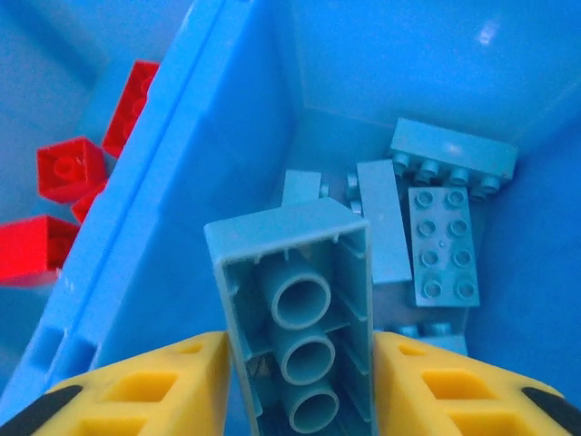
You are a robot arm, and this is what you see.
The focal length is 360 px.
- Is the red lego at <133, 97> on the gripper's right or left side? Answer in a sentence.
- To bring the tool in line with the red lego at <133, 97>, nudge it left.
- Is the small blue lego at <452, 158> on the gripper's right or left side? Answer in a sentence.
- To bring the tool in line with the small blue lego at <452, 158>, nudge it right.
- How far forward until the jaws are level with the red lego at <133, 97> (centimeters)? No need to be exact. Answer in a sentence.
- Moving straight along its axis, the tool tip reaches the level of the red lego at <133, 97> after 16 cm.
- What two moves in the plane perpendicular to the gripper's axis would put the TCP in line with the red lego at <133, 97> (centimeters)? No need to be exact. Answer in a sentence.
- To line the gripper up with the red lego at <133, 97> in its own frame, it should move 10 cm to the left and 4 cm up.
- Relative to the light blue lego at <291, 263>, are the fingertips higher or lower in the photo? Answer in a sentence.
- The fingertips are lower in the photo.
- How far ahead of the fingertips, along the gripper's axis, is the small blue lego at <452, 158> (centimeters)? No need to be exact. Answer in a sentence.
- Along where the gripper points, the separation between its tips and the small blue lego at <452, 158> is 11 cm.
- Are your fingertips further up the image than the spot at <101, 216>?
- No.
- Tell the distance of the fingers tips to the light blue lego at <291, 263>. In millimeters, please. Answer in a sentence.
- The straight-line distance between the gripper tips and the light blue lego at <291, 263> is 29 mm.
